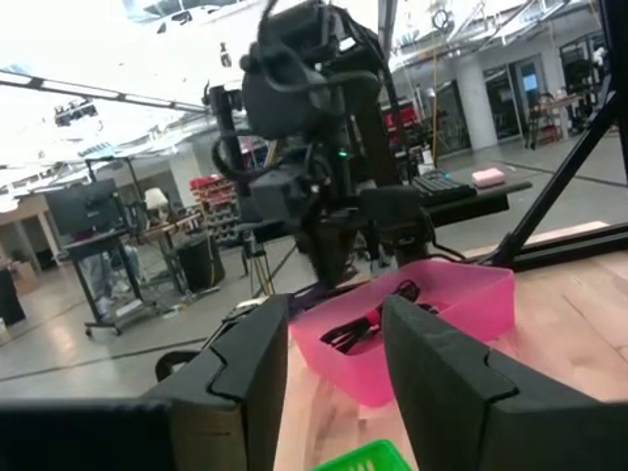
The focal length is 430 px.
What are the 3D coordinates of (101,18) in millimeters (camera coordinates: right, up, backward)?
(-1900, 1933, -3696)

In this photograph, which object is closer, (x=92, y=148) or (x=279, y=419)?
(x=279, y=419)

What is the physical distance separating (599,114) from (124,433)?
77.8 cm

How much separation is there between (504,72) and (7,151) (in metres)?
5.335

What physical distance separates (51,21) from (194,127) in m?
1.621

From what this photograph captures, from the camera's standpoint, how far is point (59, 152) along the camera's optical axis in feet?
14.852

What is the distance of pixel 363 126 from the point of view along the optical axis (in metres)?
0.675

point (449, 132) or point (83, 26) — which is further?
point (449, 132)

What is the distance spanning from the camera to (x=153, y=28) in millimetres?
4091

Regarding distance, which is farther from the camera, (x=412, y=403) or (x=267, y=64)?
(x=267, y=64)

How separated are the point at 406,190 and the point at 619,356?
27.3 cm

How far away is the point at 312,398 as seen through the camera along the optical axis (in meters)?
0.508

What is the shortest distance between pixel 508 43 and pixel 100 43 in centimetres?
406.5

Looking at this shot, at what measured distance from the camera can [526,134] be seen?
15.317 feet

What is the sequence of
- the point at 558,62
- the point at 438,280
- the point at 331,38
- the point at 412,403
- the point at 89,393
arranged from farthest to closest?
the point at 558,62 → the point at 89,393 → the point at 438,280 → the point at 331,38 → the point at 412,403

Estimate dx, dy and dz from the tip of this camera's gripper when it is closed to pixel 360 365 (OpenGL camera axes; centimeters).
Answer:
(4.2, -11.7, -33.7)

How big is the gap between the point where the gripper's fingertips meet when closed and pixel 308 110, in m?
0.264

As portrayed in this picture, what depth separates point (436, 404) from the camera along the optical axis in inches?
2.96

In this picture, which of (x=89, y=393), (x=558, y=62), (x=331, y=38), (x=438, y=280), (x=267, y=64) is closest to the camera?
(x=267, y=64)

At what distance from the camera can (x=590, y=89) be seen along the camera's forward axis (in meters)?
4.601

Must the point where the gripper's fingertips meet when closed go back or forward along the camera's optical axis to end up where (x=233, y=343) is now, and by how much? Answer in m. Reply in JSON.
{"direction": "back", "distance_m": 0.034}

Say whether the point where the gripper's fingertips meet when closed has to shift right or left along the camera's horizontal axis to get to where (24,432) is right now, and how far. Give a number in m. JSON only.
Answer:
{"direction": "left", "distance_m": 0.030}

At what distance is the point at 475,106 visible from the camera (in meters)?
4.562

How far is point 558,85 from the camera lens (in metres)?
4.580

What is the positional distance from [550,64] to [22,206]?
19.470 feet

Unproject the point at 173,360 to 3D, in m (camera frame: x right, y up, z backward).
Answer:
(-0.227, -0.201, -0.671)

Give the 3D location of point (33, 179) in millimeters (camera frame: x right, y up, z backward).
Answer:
(-3109, 616, -4543)
